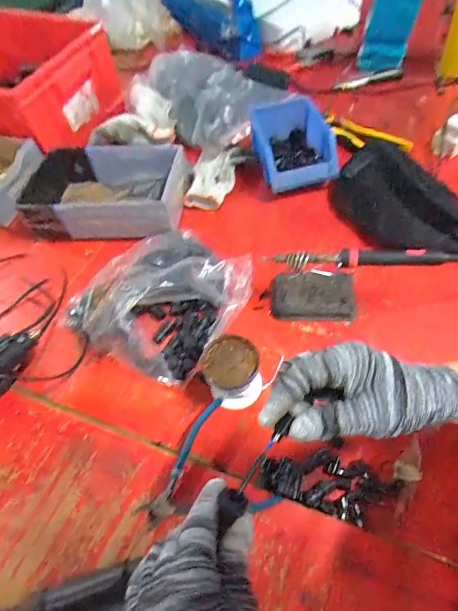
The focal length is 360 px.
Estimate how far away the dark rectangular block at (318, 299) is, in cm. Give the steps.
Endpoints: (269, 294), (355, 296)
True size ≈ 12.4 cm
Size in pixels = √((355 - 269)² + (296 - 294)²) = 86 px
Depth = focal length × true size / size in pixels = 360 × 12.4 / 86 = 51.9 cm
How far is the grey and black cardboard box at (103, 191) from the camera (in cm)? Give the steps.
Endpoints: (18, 195), (187, 189)
True size ≈ 29.7 cm
Size in pixels = √((187 - 18)² + (195 - 189)²) = 169 px
Depth = focal length × true size / size in pixels = 360 × 29.7 / 169 = 63.3 cm
